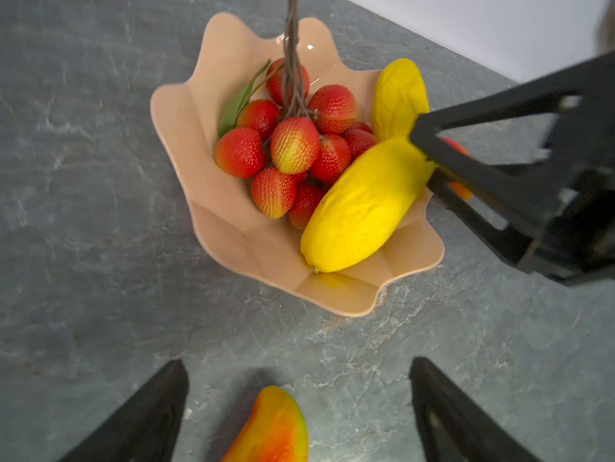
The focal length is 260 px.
<question>Camera-wise, the peach fruit bowl at pixel [238, 240] or the spot at pixel [378, 313], which is closer?</question>
<answer>It looks like the peach fruit bowl at pixel [238, 240] is nearer.</answer>
<question>At what distance from the camera does the red-orange mango at pixel [273, 432] appear (cm)?</question>
<answer>15.6 cm from the camera.</answer>
<question>Which is nearest the camera out of the spot at pixel [55, 420] and the spot at pixel [421, 353]?</question>
<answer>The closer one is the spot at pixel [55, 420].</answer>
